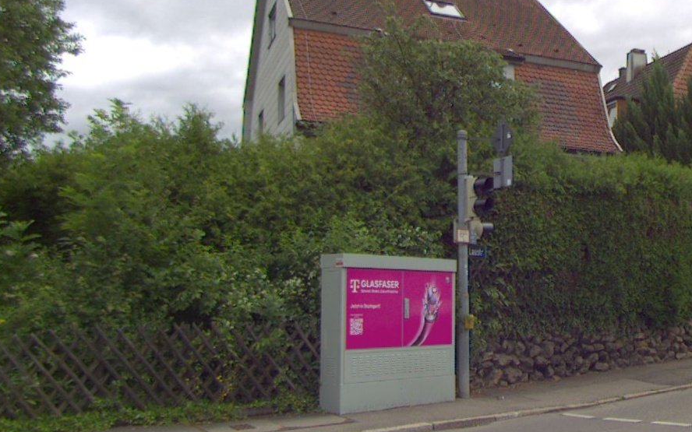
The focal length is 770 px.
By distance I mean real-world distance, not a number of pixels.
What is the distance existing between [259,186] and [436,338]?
3.34m

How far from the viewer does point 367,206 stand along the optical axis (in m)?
11.4

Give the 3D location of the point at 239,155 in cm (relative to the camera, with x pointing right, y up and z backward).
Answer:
(-157, 89, -1247)

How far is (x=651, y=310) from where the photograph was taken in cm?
1445

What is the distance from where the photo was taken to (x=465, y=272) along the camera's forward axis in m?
11.5

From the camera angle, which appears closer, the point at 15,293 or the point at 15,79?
the point at 15,293

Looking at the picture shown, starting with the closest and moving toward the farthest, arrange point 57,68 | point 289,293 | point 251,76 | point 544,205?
1. point 289,293
2. point 544,205
3. point 57,68
4. point 251,76

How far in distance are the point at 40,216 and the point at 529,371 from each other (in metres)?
9.56

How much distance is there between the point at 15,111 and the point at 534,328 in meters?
8.40

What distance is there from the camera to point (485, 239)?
11.9m

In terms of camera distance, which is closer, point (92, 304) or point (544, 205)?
point (92, 304)

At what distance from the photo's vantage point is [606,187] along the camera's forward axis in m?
12.8

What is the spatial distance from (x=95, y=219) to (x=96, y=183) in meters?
0.59

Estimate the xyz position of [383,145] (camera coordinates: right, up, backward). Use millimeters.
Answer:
(610, 1069, -12388)

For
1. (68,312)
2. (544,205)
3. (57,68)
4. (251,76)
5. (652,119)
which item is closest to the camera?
(68,312)

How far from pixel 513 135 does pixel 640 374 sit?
4443 mm

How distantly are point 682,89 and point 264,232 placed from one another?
1945 centimetres

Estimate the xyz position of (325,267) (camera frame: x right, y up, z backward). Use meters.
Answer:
(-0.23, -0.63, -9.91)

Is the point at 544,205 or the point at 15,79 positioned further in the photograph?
the point at 15,79

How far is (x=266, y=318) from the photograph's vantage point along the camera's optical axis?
34.4 ft

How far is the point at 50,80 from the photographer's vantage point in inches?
530

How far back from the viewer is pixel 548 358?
42.0ft

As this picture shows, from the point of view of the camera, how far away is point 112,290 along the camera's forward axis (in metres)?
9.79
